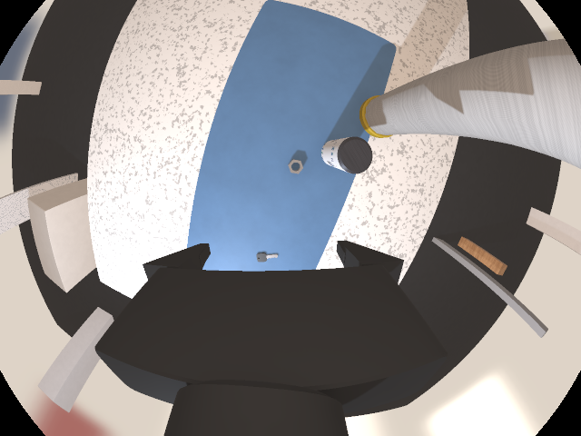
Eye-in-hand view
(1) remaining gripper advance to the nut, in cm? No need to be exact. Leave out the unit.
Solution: 25
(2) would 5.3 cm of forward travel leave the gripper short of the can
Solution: Yes.
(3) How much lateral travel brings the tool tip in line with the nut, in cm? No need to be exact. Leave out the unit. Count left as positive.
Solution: -4
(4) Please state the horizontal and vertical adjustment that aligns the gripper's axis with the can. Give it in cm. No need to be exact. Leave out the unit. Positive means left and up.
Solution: (-10, +7)
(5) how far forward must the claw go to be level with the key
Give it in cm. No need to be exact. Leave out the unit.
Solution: 26
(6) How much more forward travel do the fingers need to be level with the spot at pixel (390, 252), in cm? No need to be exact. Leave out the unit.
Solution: 27
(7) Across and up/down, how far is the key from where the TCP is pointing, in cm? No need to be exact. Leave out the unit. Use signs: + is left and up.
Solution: (+3, -15)
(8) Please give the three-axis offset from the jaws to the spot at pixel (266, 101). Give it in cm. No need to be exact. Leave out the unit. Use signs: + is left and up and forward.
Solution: (+2, +18, +26)
